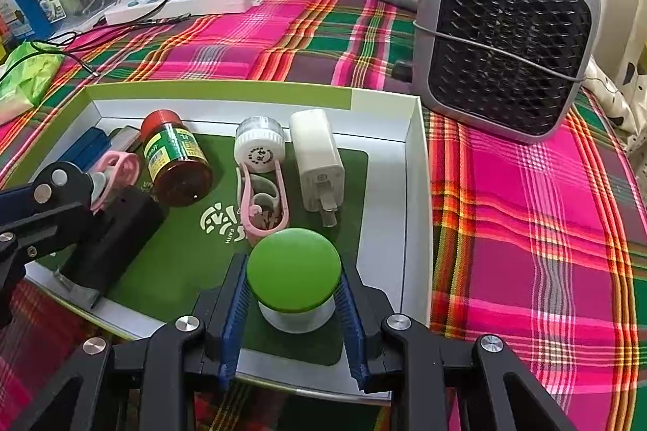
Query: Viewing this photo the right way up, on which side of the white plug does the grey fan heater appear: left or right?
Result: right
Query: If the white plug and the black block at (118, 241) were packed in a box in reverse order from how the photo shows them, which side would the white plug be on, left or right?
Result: left
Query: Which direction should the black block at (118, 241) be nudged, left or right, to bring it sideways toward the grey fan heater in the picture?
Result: right
